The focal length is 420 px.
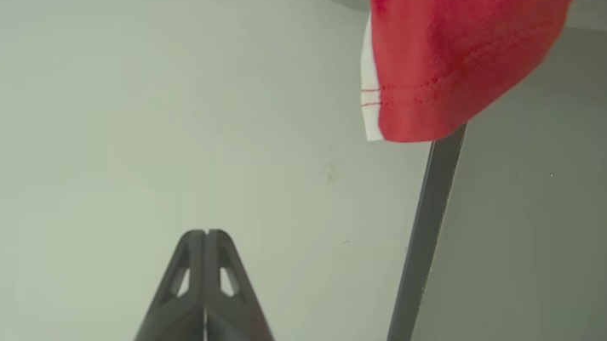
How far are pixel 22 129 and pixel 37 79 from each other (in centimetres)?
6.8

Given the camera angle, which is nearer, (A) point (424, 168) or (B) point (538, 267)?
(B) point (538, 267)

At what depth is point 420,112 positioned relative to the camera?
133 mm

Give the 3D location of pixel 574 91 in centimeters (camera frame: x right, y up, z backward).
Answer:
(30.9, 8.8, -55.2)

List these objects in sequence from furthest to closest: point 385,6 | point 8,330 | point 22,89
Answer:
point 8,330, point 22,89, point 385,6

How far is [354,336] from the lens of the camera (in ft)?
2.694

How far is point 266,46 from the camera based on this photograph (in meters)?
0.564

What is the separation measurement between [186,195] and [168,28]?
0.741ft

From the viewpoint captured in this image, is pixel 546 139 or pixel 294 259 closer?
pixel 546 139

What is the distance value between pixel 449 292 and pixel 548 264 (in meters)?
0.209

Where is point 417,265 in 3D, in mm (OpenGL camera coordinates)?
(205, -175, -787)

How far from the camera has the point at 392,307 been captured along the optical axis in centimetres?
81.4

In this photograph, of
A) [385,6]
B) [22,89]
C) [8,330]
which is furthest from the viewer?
[8,330]

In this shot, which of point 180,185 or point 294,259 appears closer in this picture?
point 180,185

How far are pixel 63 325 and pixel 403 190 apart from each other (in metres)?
0.605

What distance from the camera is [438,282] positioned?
0.782 metres

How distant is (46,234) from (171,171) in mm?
206

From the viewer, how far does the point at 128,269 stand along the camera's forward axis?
0.607 m

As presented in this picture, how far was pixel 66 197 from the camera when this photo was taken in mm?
536

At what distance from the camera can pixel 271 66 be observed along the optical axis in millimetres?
575

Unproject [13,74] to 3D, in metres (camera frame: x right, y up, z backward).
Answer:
(-0.346, 0.120, -0.461)

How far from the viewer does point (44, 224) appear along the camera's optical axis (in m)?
0.534

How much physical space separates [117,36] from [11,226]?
11.85 inches
